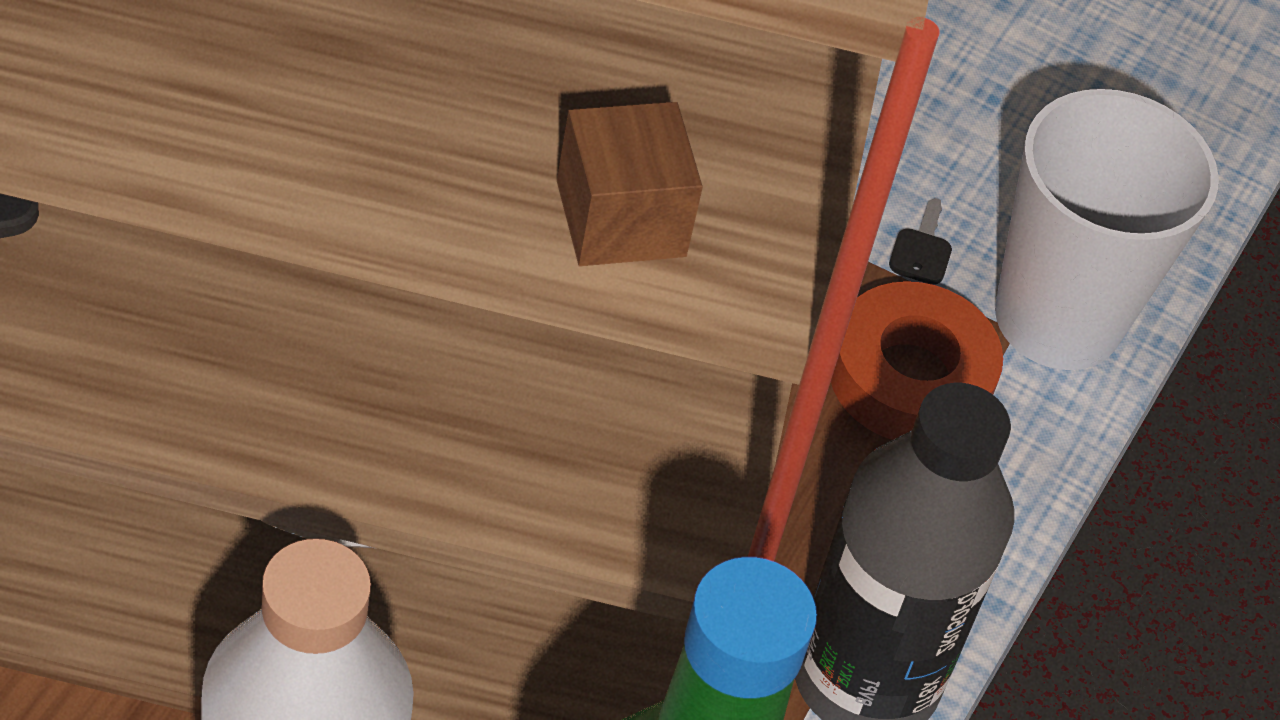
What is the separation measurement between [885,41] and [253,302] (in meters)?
0.315

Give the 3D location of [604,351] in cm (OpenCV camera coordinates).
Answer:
(-1.2, -0.3, 93.1)

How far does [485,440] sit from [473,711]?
13.3 centimetres

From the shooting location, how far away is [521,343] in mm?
928

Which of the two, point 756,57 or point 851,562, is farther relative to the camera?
point 851,562

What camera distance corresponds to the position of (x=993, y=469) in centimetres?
91.9

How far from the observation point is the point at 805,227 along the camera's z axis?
801 millimetres

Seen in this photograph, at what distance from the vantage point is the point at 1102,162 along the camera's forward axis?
1122 mm

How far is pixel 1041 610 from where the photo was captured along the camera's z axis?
6.902ft

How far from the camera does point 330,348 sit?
0.917 meters

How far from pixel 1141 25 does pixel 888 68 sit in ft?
0.405

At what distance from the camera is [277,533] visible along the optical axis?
1027mm

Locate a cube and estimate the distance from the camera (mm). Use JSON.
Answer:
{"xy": [628, 183], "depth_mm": 761}

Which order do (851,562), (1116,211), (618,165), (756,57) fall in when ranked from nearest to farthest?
(618,165) < (756,57) < (851,562) < (1116,211)

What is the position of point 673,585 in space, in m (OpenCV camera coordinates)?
(0.010, 0.070, 0.880)

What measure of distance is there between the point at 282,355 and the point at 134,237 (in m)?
0.068

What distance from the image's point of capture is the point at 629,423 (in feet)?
3.001

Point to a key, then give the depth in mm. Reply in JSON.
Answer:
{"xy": [922, 249], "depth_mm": 1161}

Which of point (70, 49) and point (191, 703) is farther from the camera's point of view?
point (191, 703)
